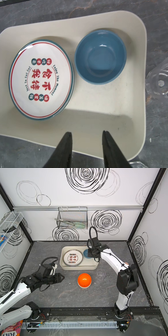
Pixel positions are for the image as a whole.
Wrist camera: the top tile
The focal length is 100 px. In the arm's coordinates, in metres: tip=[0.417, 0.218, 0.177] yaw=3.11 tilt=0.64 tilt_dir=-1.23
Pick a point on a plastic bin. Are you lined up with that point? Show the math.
Plastic bin: at (101, 122)
Spot straight below the gripper: (102, 109)
Gap right in the image: about -0.002 m
Gap up in the image: about -0.030 m
Image right, in the arm's axes = (cos(yaw), sin(yaw)) = (cos(3.11), sin(3.11)) = (-1.000, 0.032)
Image up, in the arm's axes = (-sin(yaw), cos(yaw)) = (-0.032, -1.000)
Move = gap right * image right + gap up * image up = -0.002 * (-1.000, 0.032) + (-0.030) * (-0.032, -1.000) = (0.003, 0.030) m
New position = tip + move = (0.417, 0.218) + (0.003, 0.030) = (0.420, 0.248) m
Distance to move = sqrt(0.003^2 + 0.030^2) = 0.030 m
Lined up (within 0.02 m)? 0.030 >= 0.02, so no
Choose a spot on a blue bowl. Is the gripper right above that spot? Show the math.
Blue bowl: at (100, 57)
Spot straight below the gripper: (102, 109)
Gap right in the image: about 0.000 m
Gap up in the image: about 0.125 m
Image right, in the arm's axes = (cos(yaw), sin(yaw)) = (cos(3.11), sin(3.11)) = (-1.000, 0.032)
Image up, in the arm's axes = (-sin(yaw), cos(yaw)) = (-0.032, -1.000)
Move = gap right * image right + gap up * image up = 0.000 * (-1.000, 0.032) + 0.125 * (-0.032, -1.000) = (-0.004, -0.125) m
New position = tip + move = (0.417, 0.218) + (-0.004, -0.125) = (0.413, 0.093) m
Distance to move = sqrt((-0.004)^2 + (-0.125)^2) = 0.125 m
Lined up (within 0.02 m)? 0.125 >= 0.02, so no
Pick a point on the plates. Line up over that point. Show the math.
Plates: at (41, 78)
Spot straight below the gripper: (102, 109)
Gap right in the image: about -0.165 m
Gap up in the image: about 0.076 m
Image right, in the arm's axes = (cos(yaw), sin(yaw)) = (cos(3.11), sin(3.11)) = (-1.000, 0.032)
Image up, in the arm's axes = (-sin(yaw), cos(yaw)) = (-0.032, -1.000)
Move = gap right * image right + gap up * image up = -0.165 * (-1.000, 0.032) + 0.076 * (-0.032, -1.000) = (0.163, -0.081) m
New position = tip + move = (0.417, 0.218) + (0.163, -0.081) = (0.580, 0.137) m
Distance to move = sqrt(0.163^2 + (-0.081)^2) = 0.182 m
Lined up before moving (within 0.02 m)? 0.182 >= 0.02, so no
